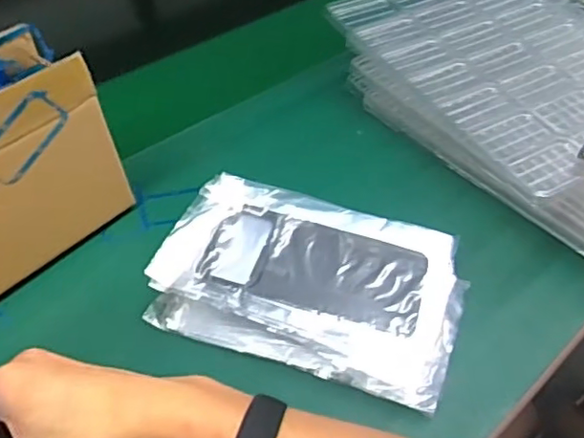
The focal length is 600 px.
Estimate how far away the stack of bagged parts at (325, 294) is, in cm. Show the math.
Endpoints: (165, 238), (457, 333)
Physical size ≈ 22.4 cm
Apparent size = sqrt((457 - 165)^2 + (333 - 238)^2) = 307 px
Depth = focal length * physical size / apparent size = 600 * 22.4 / 307 = 43.8 cm
